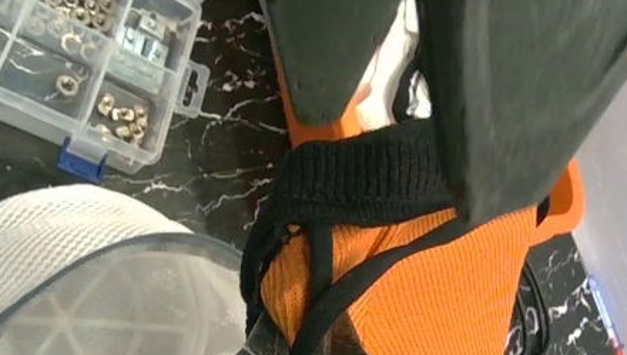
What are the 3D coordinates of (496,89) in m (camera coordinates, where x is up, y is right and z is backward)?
(0.010, 0.022, -0.075)

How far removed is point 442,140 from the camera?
7.9 cm

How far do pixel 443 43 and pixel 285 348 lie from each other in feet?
0.198

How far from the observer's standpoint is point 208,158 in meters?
0.463

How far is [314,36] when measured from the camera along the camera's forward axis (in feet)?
0.540

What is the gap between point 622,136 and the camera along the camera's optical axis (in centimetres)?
70.1

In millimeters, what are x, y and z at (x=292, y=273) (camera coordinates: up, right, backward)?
(-18, -4, -114)

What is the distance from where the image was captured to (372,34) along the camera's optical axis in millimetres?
168

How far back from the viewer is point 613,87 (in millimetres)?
80

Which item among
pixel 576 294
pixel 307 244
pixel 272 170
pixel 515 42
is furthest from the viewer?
pixel 576 294

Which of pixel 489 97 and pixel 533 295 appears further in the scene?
pixel 533 295

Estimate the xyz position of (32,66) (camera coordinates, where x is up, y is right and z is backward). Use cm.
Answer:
(7.0, -17.9, -40.9)

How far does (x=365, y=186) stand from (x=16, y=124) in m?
0.324

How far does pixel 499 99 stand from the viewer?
0.075 meters

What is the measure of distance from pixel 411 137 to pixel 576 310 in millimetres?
646

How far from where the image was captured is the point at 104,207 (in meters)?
0.310

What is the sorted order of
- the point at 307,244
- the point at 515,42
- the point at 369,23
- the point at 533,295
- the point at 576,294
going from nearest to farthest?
the point at 515,42
the point at 307,244
the point at 369,23
the point at 533,295
the point at 576,294

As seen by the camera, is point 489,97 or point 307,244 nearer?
point 489,97

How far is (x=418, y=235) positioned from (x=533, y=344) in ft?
1.782

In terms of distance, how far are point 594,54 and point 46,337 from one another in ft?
0.952

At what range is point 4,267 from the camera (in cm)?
27.1

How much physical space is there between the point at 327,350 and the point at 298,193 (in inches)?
1.21

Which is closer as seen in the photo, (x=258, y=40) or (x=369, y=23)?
(x=369, y=23)
